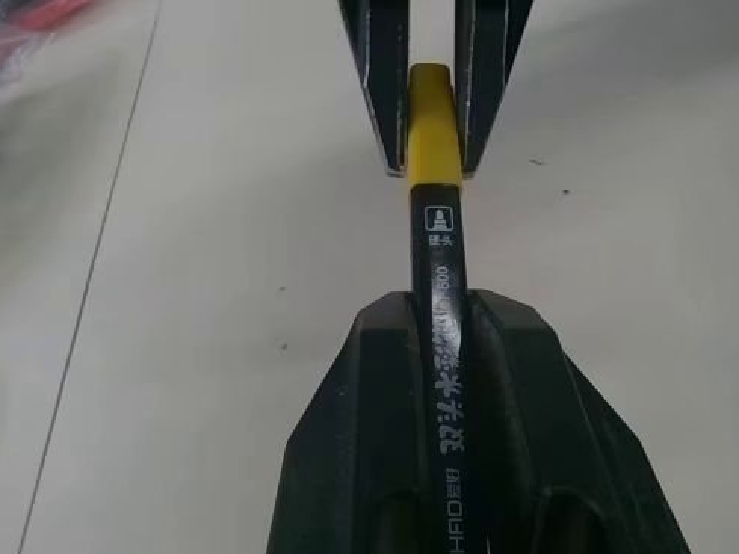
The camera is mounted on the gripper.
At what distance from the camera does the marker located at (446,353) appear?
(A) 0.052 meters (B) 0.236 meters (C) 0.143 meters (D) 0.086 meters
(D)
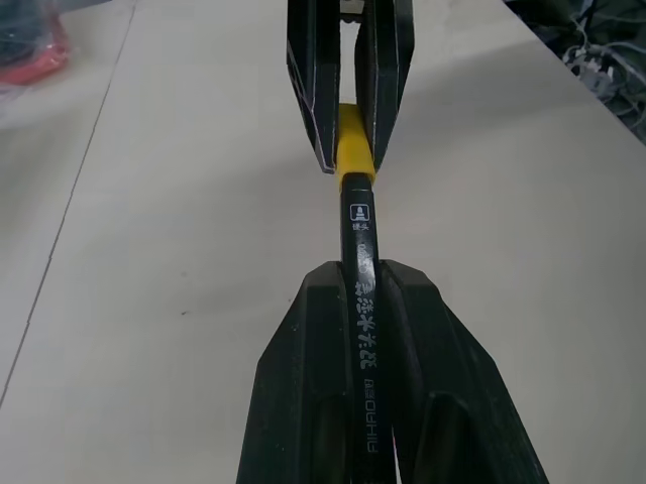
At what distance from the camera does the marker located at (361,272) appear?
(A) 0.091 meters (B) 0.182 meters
(A)
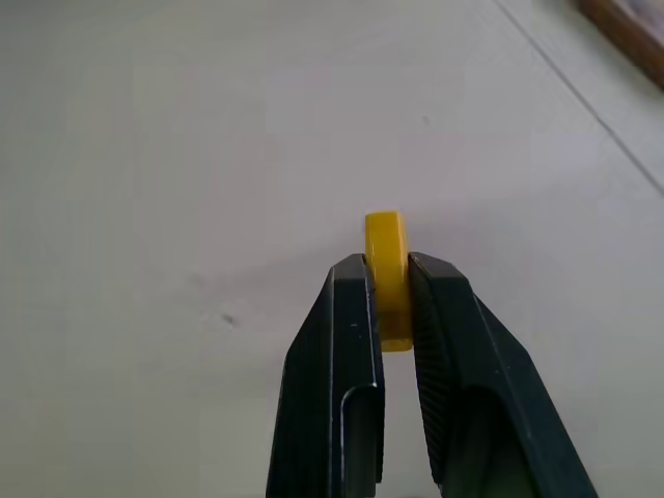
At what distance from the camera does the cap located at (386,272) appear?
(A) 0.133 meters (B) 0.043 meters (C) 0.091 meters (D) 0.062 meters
(C)
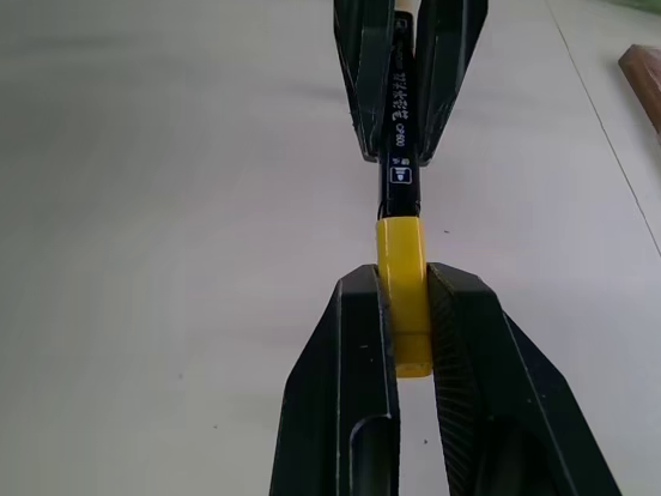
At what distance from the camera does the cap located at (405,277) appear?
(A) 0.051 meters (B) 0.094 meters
(B)
